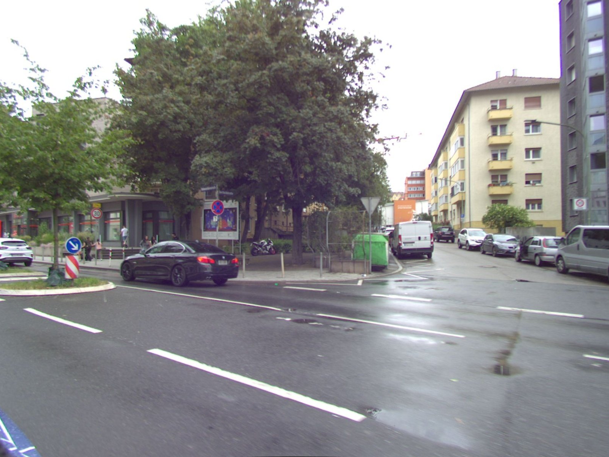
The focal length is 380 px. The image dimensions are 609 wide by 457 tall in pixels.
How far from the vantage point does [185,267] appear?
11.4m

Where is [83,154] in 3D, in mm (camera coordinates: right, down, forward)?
(-6877, -2232, 11670)

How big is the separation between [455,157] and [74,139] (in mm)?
52644

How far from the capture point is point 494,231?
151ft

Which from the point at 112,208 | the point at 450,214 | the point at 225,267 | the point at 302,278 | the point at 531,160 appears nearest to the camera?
the point at 225,267

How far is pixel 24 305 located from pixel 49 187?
3.47m

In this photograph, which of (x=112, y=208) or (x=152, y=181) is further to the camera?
(x=112, y=208)

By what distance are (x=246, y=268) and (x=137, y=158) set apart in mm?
9998

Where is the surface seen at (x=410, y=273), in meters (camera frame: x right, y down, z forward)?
(4.51, 1.84, 16.22)

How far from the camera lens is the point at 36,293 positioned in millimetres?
9160

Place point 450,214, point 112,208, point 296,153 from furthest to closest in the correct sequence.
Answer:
point 450,214 > point 112,208 > point 296,153

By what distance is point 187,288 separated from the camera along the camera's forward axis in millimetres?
11273

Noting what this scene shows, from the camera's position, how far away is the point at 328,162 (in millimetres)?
15454

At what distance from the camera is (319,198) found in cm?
1787

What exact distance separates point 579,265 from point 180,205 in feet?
58.4

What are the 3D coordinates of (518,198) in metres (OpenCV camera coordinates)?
(25.34, -3.44, 45.50)

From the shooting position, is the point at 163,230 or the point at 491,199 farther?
the point at 491,199

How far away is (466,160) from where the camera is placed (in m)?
50.5

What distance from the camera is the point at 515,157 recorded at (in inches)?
1797

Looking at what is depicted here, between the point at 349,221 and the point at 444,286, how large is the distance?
14.7 ft

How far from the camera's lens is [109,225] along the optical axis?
34.2m

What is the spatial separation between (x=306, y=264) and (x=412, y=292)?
712 centimetres
